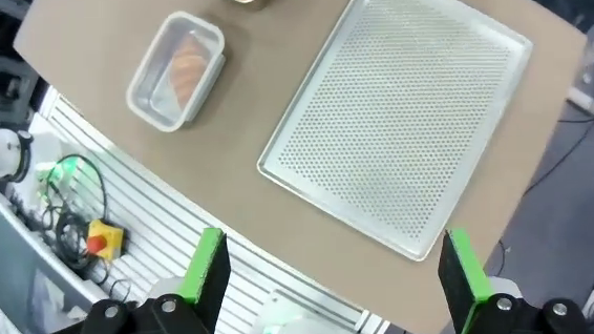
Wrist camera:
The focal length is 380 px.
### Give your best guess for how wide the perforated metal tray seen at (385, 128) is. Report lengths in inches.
It measures about 12.1 inches.

